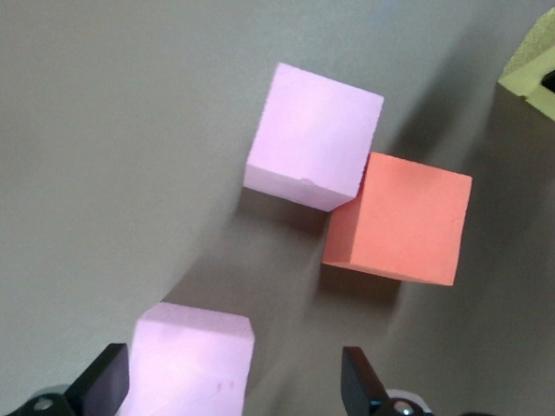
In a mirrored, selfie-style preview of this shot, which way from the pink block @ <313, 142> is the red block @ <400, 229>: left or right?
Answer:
Left.
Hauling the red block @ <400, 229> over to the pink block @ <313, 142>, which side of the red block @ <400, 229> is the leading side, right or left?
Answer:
Left.
